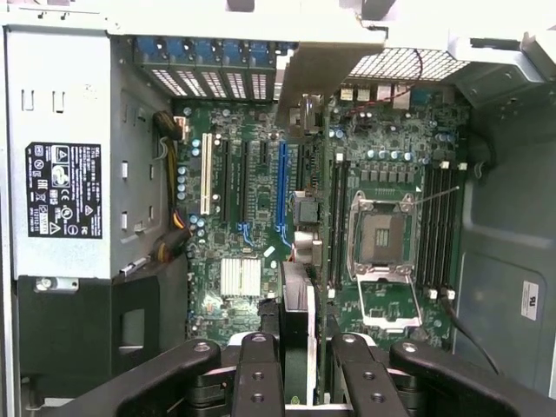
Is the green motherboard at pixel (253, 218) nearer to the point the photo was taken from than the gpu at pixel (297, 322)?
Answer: no
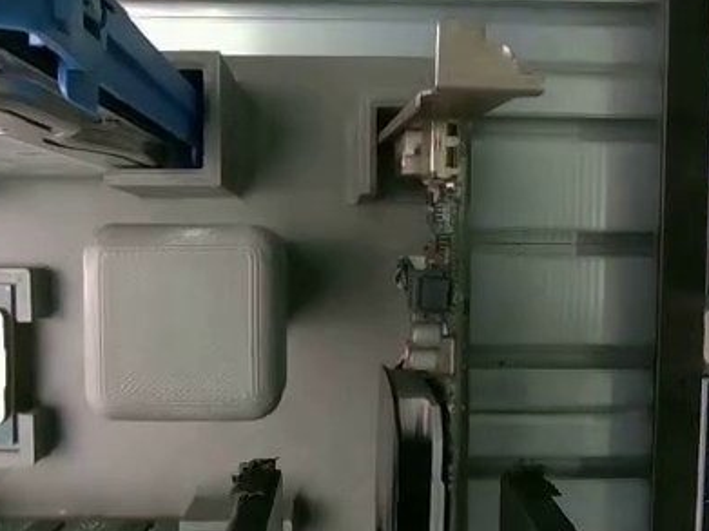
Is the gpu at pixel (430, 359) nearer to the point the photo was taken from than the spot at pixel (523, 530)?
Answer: no
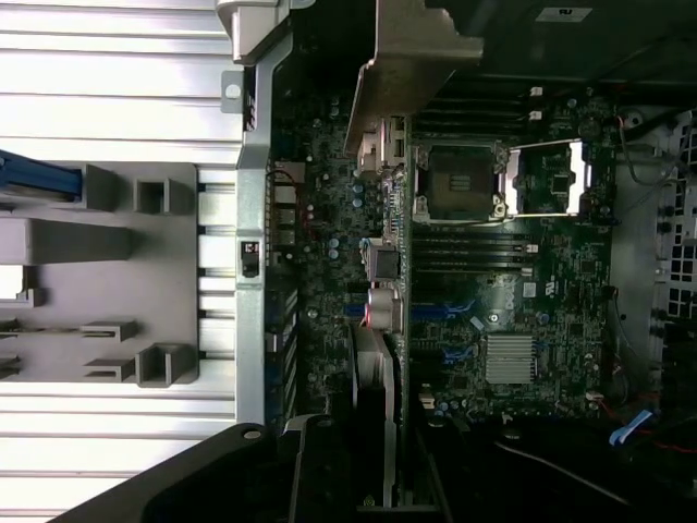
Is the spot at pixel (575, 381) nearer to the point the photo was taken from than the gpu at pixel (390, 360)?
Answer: no
